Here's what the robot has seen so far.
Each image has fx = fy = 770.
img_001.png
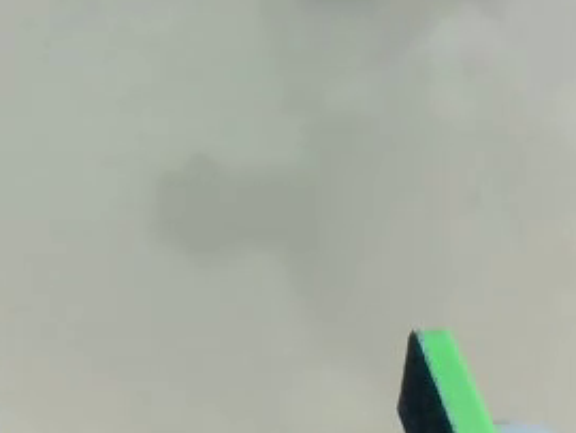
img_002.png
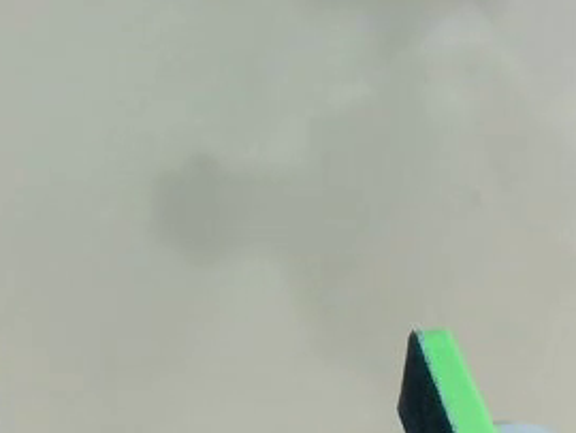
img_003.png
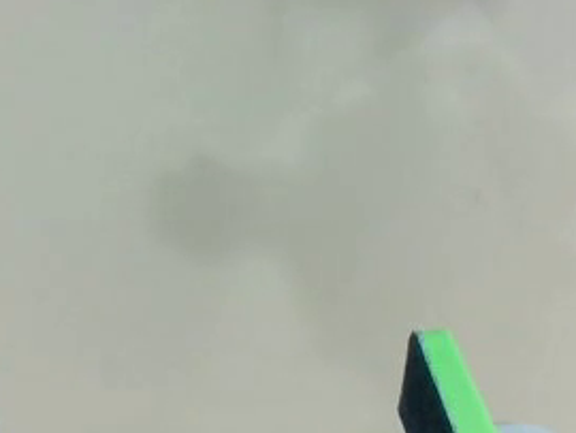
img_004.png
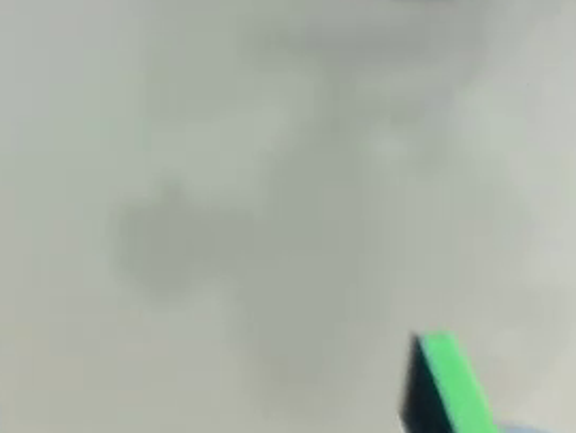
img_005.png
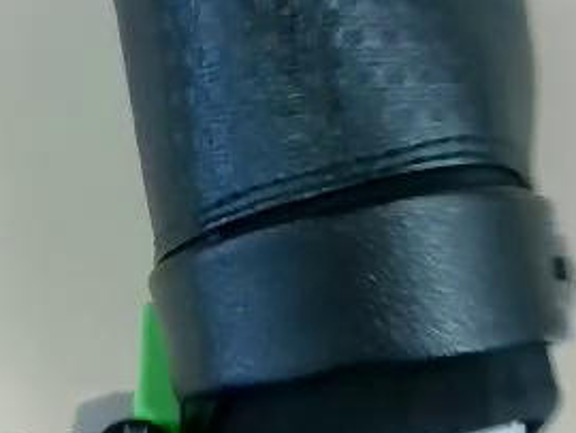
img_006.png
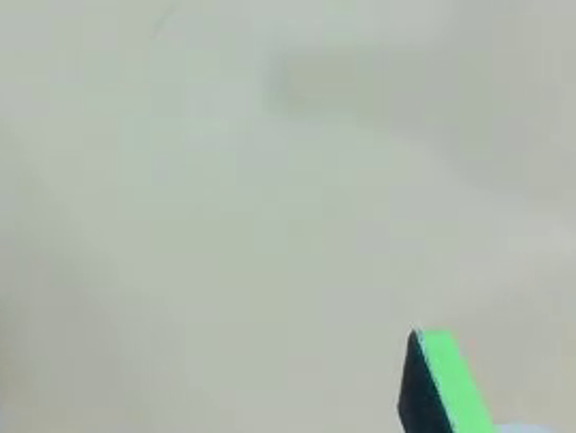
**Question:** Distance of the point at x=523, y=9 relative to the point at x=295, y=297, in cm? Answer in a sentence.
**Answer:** The distance of the point at x=295, y=297 from the point at x=523, y=9 is about 17.5cm.

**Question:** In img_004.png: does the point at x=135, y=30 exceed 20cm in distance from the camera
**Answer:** Yes.

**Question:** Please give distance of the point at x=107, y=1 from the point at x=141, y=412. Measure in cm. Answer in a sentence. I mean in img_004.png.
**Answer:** As the crow flies, the point at x=107, y=1 to the point at x=141, y=412 is 20.6cm.

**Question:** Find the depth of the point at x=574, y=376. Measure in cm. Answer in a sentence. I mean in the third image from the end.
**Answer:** The estimated depth of the point at x=574, y=376 from the camera is 42.9cm.

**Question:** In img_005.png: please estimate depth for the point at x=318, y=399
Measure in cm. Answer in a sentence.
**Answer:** From where the picture was taken, the point at x=318, y=399 is about 9.3cm away.

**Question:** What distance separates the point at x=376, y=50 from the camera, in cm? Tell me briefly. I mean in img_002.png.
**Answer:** The camera is separated from the point at x=376, y=50 by 34.9cm.

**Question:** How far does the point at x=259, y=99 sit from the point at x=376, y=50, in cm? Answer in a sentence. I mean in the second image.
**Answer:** The distance from the point at x=376, y=50 to the point at x=259, y=99 is 5.9cm.

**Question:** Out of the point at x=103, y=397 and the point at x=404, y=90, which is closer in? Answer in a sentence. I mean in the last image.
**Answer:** Of the point at x=103, y=397 and the point at x=404, y=90, the shallower in depth is the point at x=404, y=90.

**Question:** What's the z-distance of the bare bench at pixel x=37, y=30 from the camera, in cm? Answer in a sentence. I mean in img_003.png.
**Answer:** In camera coordinates, the bare bench at pixel x=37, y=30 has a depth of 33.2cm.

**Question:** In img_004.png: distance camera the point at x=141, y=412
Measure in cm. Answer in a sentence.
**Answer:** By my estimate, the point at x=141, y=412 is 38.5cm from the camera.

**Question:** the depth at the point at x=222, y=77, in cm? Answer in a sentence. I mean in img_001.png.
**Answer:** Looking through the camera, the point at x=222, y=77 is about 34.5cm away.

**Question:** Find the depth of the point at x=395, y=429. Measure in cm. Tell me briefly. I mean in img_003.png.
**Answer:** Measured from the camera, the point at x=395, y=429 is 39.1cm away.

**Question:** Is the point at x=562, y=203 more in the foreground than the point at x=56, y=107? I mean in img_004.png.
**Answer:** No.

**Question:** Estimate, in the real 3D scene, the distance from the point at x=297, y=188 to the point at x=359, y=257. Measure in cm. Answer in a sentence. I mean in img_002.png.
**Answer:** Between the point at x=297, y=188 and the point at x=359, y=257, the distance is 4.5cm.

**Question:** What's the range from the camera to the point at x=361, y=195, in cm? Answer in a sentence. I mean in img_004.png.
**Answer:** The camera sees the point at x=361, y=195 at a depth of 38.1cm.

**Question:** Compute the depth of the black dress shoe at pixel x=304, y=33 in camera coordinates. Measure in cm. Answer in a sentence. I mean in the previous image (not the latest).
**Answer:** The picture puts the black dress shoe at pixel x=304, y=33 at a depth of 9.8cm.

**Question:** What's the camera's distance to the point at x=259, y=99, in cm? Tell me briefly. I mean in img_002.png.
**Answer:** The point at x=259, y=99 lies at roughly 34.9cm from the camera.

